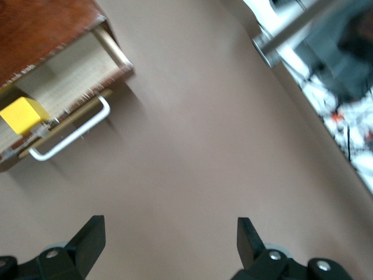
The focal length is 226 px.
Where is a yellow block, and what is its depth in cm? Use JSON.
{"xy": [21, 114], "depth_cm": 39.1}
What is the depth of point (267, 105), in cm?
63.2
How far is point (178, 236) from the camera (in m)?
0.599
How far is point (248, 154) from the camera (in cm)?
62.5
